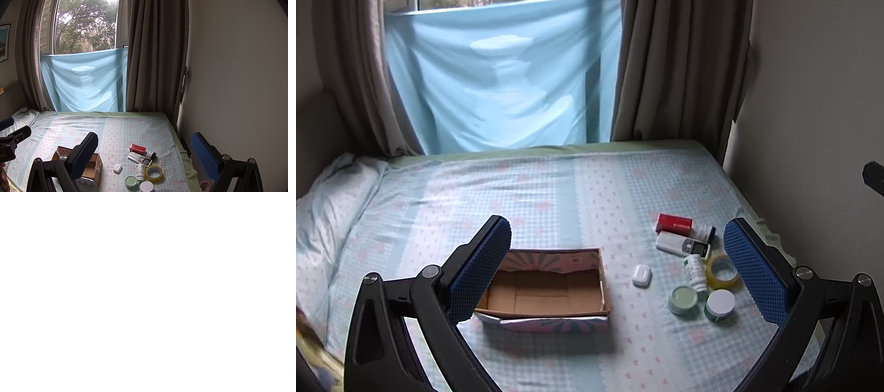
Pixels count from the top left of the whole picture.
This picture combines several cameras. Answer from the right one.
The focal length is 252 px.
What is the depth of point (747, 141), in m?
1.173
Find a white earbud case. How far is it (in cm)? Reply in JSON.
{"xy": [641, 275], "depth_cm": 64.3}
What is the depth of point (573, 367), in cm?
42.9
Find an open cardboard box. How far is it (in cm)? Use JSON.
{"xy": [545, 289], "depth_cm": 56.7}
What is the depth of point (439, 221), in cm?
75.9
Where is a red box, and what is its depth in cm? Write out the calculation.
Location: (674, 222)
Edge pixels: (656, 223), (692, 228)
Size in the image = sqrt((692 - 656)^2 + (228 - 223)^2) = 36 px
True size: about 11.3 cm
Distance = focal length * true size / size in the image = 252 * 11.3 / 36 = 79.1 cm
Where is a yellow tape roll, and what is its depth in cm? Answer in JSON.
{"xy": [721, 271], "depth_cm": 62.5}
